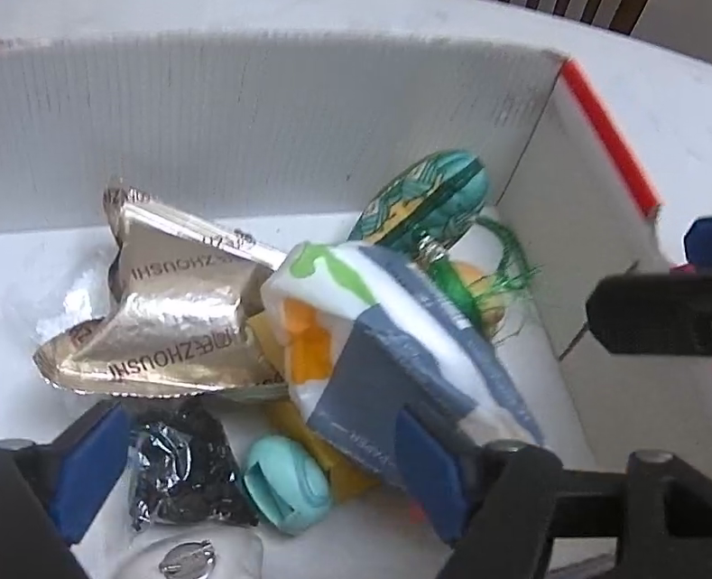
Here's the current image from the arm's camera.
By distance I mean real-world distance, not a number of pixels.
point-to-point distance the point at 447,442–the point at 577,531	0.03 meters
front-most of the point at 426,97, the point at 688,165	The point at 426,97
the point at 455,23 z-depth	0.48 meters
